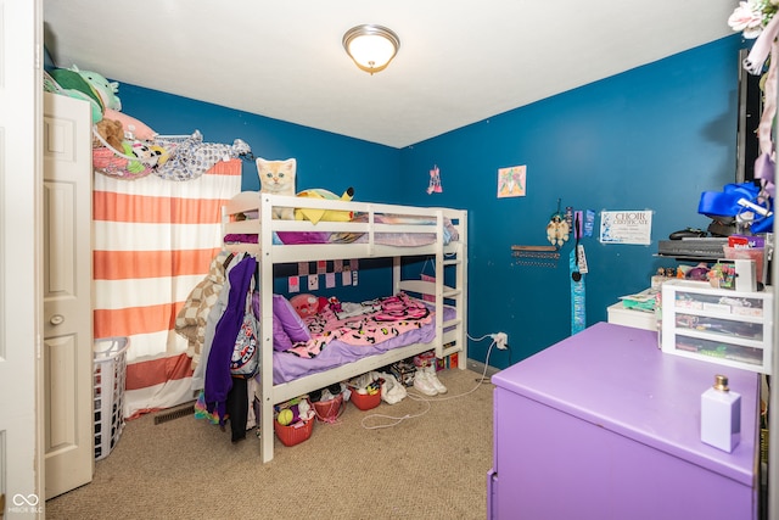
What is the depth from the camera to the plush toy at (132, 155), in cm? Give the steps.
Edges: (122, 142), (139, 173)
True size parallel to the image plane ≈ 23.8 cm
Size in the image = sqrt((139 - 122)^2 + (173 - 142)^2) = 35 px
Focal length ≈ 330 px
Distance from the camera = focal length * true size / size in the image = 330 * 23.8 / 35 = 224.4 cm
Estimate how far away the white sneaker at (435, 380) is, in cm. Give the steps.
Edges: (427, 366), (443, 393)
True size parallel to the image plane ≈ 27.6 cm
Size in the image = sqrt((443 - 427)^2 + (393 - 366)^2) = 31 px
Distance from the camera = focal length * true size / size in the image = 330 * 27.6 / 31 = 293.8 cm
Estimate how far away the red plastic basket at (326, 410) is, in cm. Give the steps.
Edges: (313, 407), (343, 407)
True size parallel to the image plane ≈ 21.0 cm
Size in the image = 343 - 313 = 30 px
Distance from the camera = focal length * true size / size in the image = 330 * 21.0 / 30 = 231.0 cm
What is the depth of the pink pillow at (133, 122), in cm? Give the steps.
Edges: (105, 110), (153, 139)
True size parallel to the image plane ≈ 39.4 cm
Size in the image = sqrt((153 - 105)^2 + (139 - 110)^2) = 56 px
Distance from the camera = focal length * true size / size in the image = 330 * 39.4 / 56 = 232.2 cm
